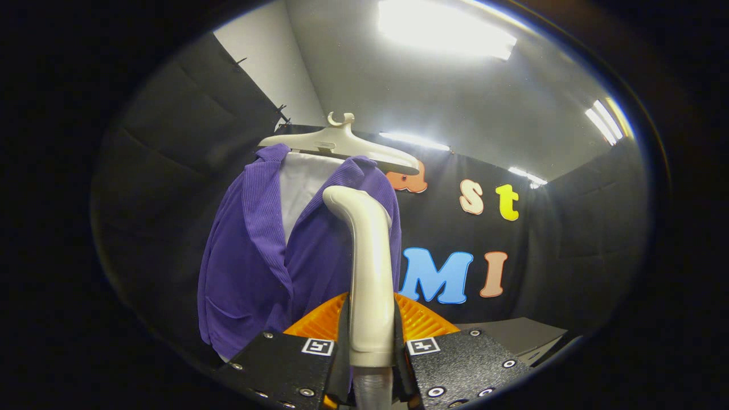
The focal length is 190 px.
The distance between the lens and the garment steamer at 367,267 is 5.1 inches.
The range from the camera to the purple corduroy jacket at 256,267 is 9.2 inches.
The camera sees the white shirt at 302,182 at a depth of 12.5 inches.
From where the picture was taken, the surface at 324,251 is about 10.1 inches away.
